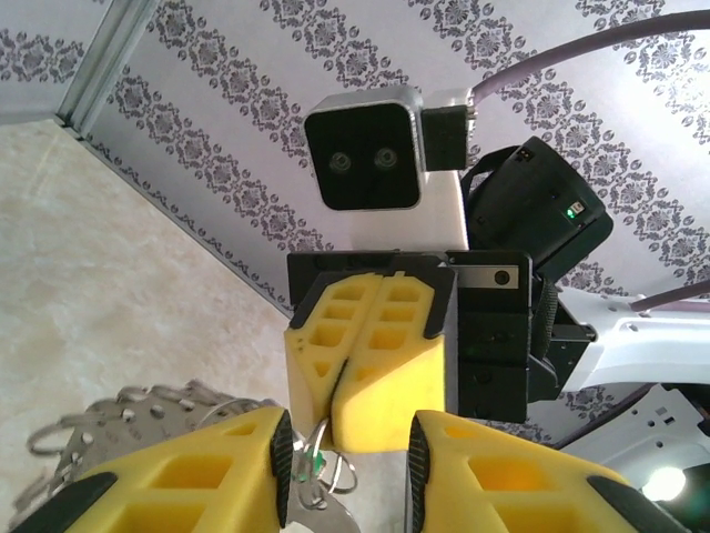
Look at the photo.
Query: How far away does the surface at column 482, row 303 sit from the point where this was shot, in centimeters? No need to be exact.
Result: 18 centimeters.
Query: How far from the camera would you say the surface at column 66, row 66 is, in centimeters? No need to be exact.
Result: 62 centimeters.
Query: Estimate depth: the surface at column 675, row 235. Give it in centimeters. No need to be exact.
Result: 64 centimeters.
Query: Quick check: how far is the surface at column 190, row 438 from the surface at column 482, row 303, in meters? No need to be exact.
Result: 0.13 meters.
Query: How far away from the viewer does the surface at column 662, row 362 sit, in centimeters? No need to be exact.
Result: 30 centimeters.
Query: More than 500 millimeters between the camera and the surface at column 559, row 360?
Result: No.
